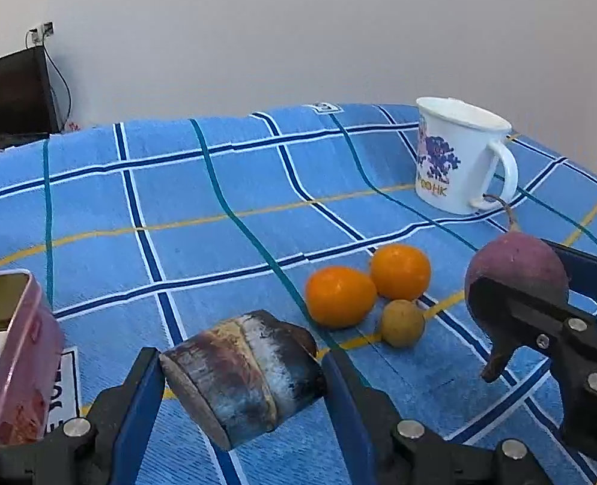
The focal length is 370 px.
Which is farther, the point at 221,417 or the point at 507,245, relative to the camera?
the point at 507,245

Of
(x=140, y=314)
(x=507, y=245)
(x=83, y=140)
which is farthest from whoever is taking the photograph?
(x=83, y=140)

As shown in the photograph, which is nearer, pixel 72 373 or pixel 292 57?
pixel 72 373

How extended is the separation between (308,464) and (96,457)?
0.333 feet

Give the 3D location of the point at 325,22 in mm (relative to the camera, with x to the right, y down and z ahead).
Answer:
(118, -753, 1108)

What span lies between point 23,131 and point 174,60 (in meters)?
0.908

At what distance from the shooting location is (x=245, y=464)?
13.4cm

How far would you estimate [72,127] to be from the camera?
1393mm

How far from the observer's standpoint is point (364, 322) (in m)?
0.211

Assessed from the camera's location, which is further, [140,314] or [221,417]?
[140,314]

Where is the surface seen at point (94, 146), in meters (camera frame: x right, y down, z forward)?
(-0.192, -0.095, 0.307)

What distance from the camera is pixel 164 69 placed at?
51.16 inches

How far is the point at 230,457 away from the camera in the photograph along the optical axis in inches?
5.34

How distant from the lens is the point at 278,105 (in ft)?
4.284

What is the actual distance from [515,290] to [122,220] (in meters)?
0.282

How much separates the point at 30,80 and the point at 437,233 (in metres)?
1.804

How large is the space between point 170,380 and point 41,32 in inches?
75.82

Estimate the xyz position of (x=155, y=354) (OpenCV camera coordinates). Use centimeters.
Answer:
(-4.2, 3.3, 10.0)

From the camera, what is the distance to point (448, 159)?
0.317 m

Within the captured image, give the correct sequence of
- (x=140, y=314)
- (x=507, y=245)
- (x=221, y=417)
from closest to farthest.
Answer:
(x=221, y=417) < (x=507, y=245) < (x=140, y=314)

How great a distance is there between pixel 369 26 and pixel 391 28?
76 millimetres

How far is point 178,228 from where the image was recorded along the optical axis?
280 millimetres

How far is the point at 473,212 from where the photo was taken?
34.4 cm
